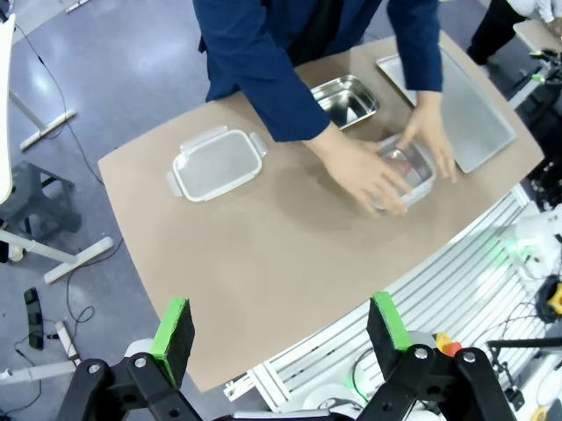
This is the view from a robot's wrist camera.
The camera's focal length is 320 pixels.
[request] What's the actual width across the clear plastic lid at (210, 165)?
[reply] approx. 8.4in
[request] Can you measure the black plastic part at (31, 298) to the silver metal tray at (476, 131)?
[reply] approx. 85.7in
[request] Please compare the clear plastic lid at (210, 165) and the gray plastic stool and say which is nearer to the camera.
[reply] the clear plastic lid
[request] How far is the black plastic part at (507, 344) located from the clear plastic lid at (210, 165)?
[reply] approx. 33.8in
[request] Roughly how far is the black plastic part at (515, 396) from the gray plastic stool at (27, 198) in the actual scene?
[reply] approx. 78.0in
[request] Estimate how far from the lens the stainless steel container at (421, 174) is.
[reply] approx. 27.9in
